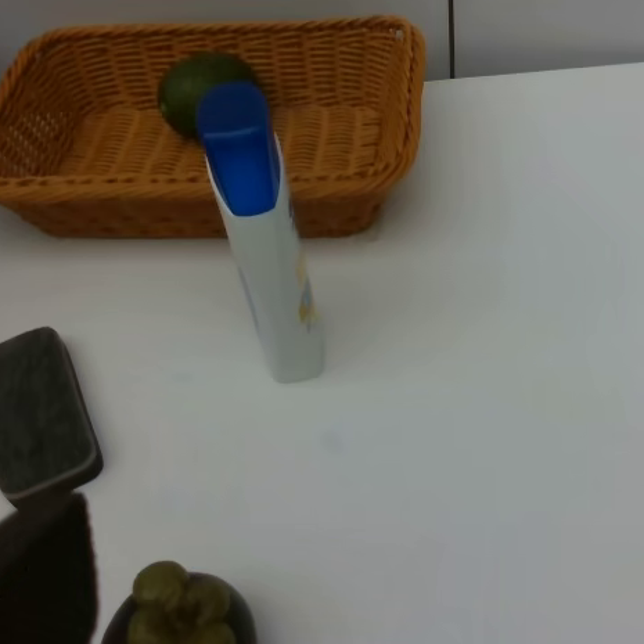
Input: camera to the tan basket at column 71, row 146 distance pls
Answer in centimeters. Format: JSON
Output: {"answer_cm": 63.0}
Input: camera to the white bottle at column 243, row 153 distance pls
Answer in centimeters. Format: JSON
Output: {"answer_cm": 35.6}
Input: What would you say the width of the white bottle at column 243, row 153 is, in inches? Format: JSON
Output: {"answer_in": 1.2}
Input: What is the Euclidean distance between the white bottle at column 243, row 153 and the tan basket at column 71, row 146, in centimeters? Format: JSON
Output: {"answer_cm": 32.9}
